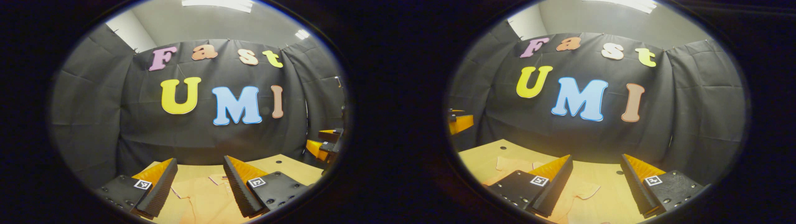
Please tell me the depth of the spot at pixel column 653, row 154 as seen from the camera. Answer in centimeters.
Answer: 61.8 centimeters.
How far are the spot at pixel column 653, row 154 and the spot at pixel column 676, row 141 from each other (centimeters)?
Answer: 21.5 centimeters.
Depth estimate for the spot at pixel column 548, row 121, please. Answer in centimeters.
Answer: 60.9 centimeters.
